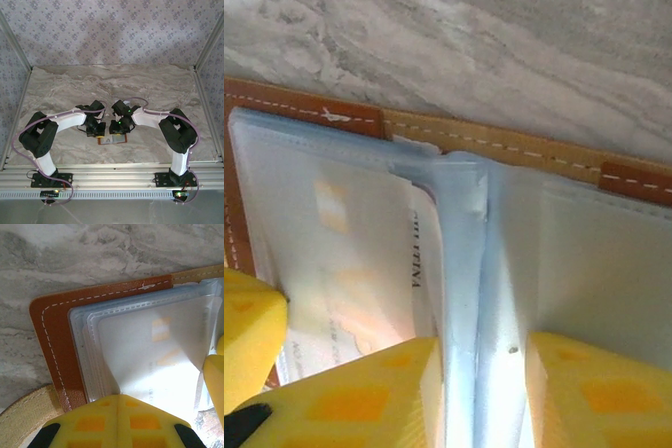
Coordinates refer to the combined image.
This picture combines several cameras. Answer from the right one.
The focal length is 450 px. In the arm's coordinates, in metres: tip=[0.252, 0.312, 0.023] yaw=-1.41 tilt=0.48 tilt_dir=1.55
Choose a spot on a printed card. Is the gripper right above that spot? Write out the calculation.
Printed card: at (358, 266)
Going straight down, the gripper lands at: (488, 350)
Offset right in the picture ≈ -0.031 m
Offset up in the picture ≈ 0.014 m
Picture right, in the arm's axes = (cos(yaw), sin(yaw)) = (cos(-1.41), sin(-1.41)) = (0.160, -0.987)
Picture up, in the arm's axes = (-sin(yaw), cos(yaw)) = (0.987, 0.160)
Move = offset right * picture right + offset up * picture up = -0.031 * (0.160, -0.987) + 0.014 * (0.987, 0.160) = (0.009, 0.033) m
New position = tip + move = (0.252, 0.312) + (0.009, 0.033) = (0.261, 0.345) m
Distance to move = sqrt(0.009^2 + 0.033^2) = 0.034 m
Lined up (within 0.02 m)? 0.034 >= 0.02, so no
